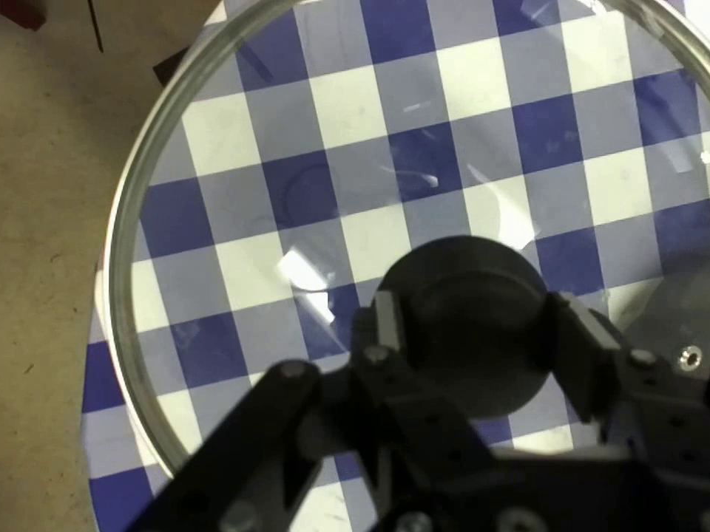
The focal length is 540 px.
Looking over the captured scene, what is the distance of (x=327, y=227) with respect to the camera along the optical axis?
13.69 inches

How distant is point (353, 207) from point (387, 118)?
0.060 metres

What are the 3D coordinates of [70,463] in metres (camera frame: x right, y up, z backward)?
(-0.588, -0.410, -1.144)

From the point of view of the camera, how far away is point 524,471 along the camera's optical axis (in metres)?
0.090

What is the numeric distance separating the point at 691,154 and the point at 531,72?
0.120 meters

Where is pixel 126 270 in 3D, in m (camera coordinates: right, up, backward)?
(-0.085, -0.002, -0.205)

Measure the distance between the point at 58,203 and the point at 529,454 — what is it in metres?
1.160

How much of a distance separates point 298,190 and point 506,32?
0.162m

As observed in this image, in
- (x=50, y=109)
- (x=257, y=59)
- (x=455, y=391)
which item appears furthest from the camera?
(x=50, y=109)

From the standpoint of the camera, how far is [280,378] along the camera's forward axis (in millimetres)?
115

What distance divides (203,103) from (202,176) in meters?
0.045

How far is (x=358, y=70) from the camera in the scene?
0.336 metres

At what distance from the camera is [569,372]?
0.148 meters

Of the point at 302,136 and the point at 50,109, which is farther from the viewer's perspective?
the point at 50,109

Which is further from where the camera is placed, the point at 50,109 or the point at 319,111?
the point at 50,109

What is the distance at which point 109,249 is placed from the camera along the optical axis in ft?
0.646

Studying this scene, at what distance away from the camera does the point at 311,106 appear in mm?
338

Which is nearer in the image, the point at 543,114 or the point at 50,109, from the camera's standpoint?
the point at 543,114

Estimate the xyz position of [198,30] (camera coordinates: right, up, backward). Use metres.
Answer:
(-0.297, 0.449, -1.045)

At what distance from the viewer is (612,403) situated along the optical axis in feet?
0.409

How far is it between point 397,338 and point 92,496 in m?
0.324

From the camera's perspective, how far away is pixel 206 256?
34.8cm

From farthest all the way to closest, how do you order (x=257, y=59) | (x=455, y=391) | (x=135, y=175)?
(x=257, y=59)
(x=135, y=175)
(x=455, y=391)
